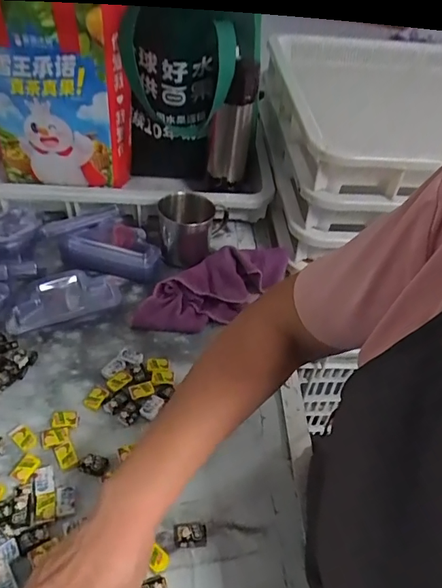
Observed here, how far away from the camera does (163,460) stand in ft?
1.15

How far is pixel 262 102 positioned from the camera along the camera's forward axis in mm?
788

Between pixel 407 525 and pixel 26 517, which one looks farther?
pixel 26 517

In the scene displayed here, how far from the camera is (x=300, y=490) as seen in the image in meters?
0.46

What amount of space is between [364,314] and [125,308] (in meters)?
0.35

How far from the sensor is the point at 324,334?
14.19 inches

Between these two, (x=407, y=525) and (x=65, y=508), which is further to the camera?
(x=65, y=508)

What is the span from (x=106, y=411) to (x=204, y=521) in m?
0.15

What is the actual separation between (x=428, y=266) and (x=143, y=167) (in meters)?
0.57

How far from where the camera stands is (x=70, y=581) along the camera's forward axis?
1.017 ft

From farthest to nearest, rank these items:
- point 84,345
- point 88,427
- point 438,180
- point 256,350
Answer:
1. point 84,345
2. point 88,427
3. point 256,350
4. point 438,180

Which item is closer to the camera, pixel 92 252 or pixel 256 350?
pixel 256 350

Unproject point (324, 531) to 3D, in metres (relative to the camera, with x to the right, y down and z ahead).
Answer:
(0.074, 0.171, 0.330)

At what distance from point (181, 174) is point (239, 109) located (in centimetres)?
20.0

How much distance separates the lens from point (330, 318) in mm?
350

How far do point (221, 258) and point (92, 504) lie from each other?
35.2 cm

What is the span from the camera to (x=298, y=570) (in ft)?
1.33

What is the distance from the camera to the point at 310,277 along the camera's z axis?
0.37 metres

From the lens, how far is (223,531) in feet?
1.39

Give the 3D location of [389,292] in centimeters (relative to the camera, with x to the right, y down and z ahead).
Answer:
(11.6, -0.1, 31.6)

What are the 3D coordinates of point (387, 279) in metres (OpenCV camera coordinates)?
(0.114, -0.010, 0.314)

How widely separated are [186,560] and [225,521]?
0.160ft

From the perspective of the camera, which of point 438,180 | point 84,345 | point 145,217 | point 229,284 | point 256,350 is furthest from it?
point 145,217
